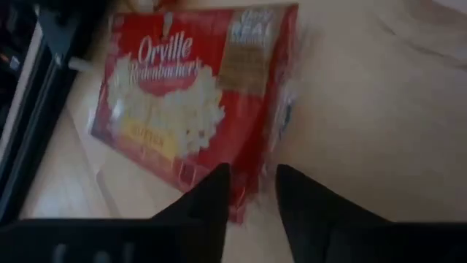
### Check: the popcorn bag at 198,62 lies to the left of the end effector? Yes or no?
Yes

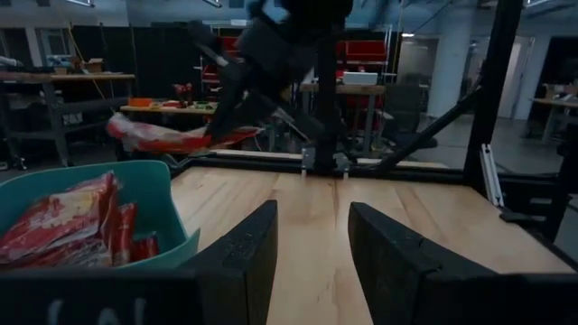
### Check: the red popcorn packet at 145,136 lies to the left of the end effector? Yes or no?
Yes

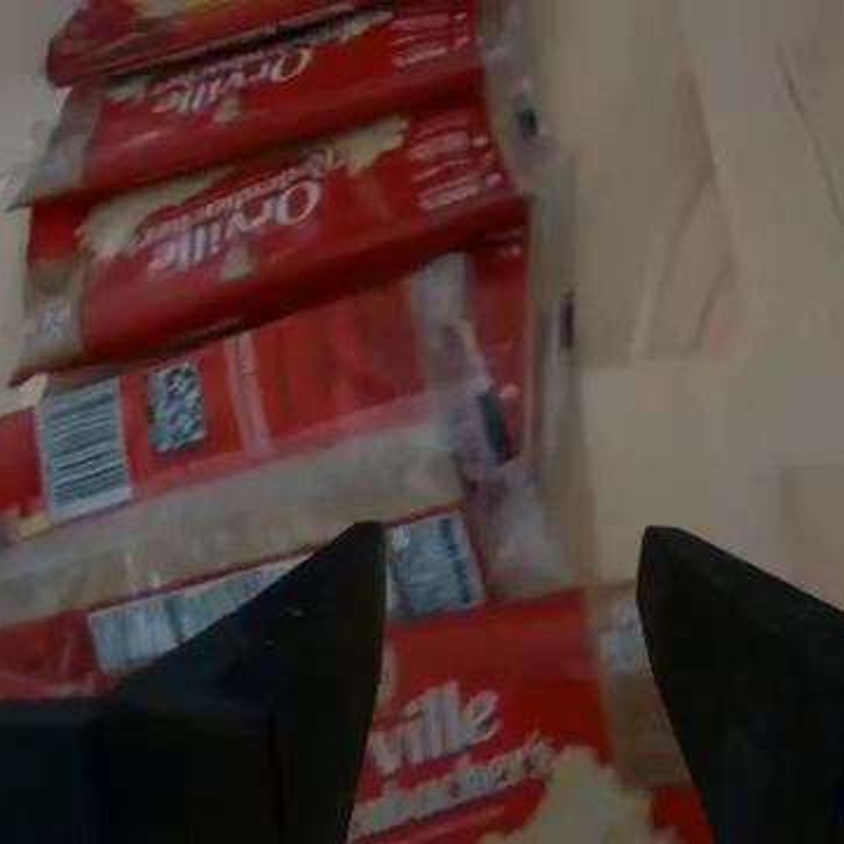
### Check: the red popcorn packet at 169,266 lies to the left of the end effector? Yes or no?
Yes

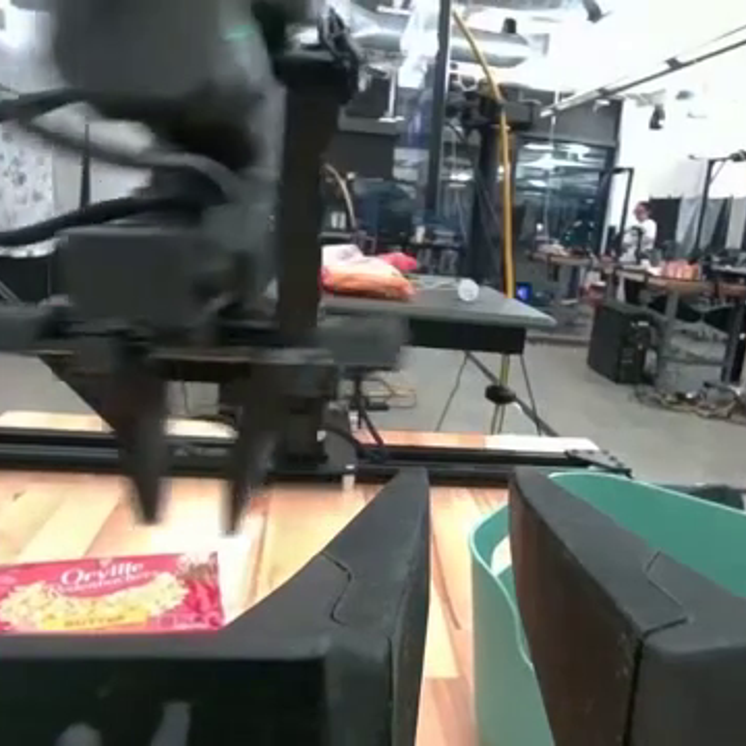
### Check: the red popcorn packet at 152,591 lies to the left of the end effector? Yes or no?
Yes

